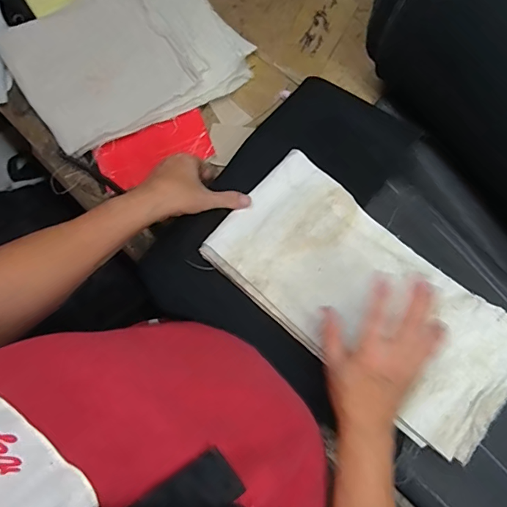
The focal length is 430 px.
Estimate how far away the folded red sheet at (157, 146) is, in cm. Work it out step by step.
Endpoints: (100, 172), (208, 131)
Physical span ~ 15.0 cm
Span in the image = sqrt((208 - 100)**2 + (172 - 131)**2) = 116 px
Depth = focal length * physical span / span in the image = 430 * 15.0 / 116 = 55.6 cm
